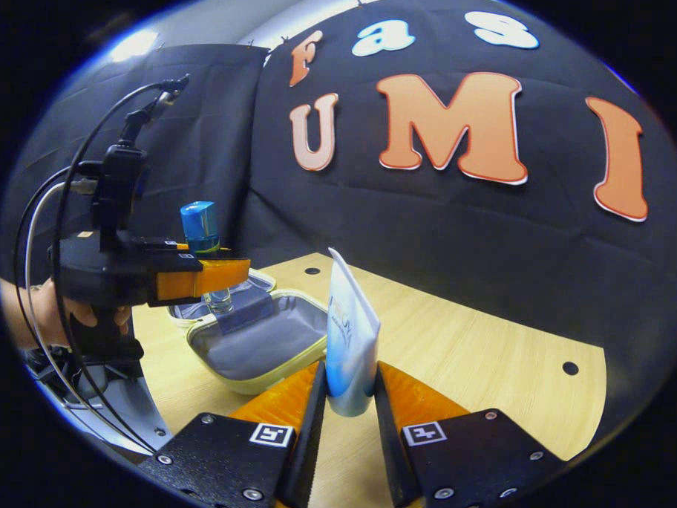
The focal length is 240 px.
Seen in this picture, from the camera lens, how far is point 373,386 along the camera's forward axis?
11.4 centimetres

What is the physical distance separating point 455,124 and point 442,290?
49.1cm

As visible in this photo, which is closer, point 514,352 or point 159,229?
point 514,352

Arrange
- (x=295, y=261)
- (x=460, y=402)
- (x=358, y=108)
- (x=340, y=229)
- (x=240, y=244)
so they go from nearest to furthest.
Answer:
(x=460, y=402), (x=358, y=108), (x=340, y=229), (x=295, y=261), (x=240, y=244)

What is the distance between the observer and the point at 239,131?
0.96 m

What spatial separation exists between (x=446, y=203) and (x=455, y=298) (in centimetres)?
29.3

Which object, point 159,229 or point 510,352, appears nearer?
point 510,352

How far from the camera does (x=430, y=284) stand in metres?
0.63

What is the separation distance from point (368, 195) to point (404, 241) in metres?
0.18

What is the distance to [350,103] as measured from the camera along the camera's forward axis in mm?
581

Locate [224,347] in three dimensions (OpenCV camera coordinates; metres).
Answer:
(-0.233, 0.213, 0.409)

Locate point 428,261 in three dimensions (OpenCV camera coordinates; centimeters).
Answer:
(24.3, 2.3, 61.1)

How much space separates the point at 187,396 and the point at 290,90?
3.765 ft

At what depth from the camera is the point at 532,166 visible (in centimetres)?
32.8

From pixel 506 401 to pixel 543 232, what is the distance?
389 mm

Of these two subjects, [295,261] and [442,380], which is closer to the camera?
[442,380]

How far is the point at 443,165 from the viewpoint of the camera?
47.3cm

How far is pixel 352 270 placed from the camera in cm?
80.0

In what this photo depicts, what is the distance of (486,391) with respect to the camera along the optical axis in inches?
11.99

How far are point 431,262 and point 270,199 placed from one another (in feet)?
2.51

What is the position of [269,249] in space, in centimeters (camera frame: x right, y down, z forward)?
(-32.5, -2.3, 109.5)

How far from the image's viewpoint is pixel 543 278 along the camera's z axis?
0.39m

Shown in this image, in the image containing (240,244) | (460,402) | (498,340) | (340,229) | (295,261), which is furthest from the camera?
(240,244)
